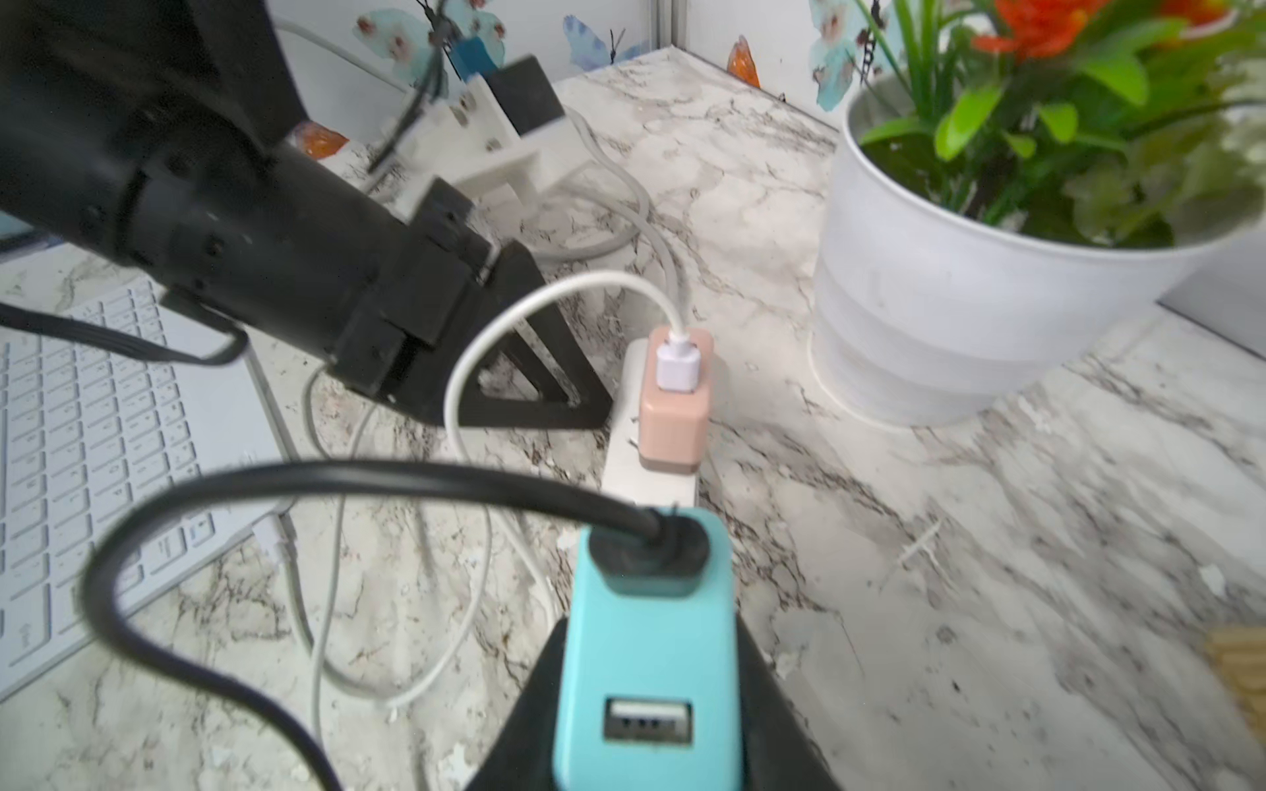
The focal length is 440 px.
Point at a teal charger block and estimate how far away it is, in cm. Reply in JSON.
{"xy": [653, 652], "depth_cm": 6.7}
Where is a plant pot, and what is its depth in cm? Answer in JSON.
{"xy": [956, 306], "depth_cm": 15.3}
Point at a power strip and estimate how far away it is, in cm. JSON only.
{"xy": [630, 482], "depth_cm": 18.9}
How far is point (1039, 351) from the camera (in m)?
0.160
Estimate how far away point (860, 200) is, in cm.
16.1
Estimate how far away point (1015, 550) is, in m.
0.192
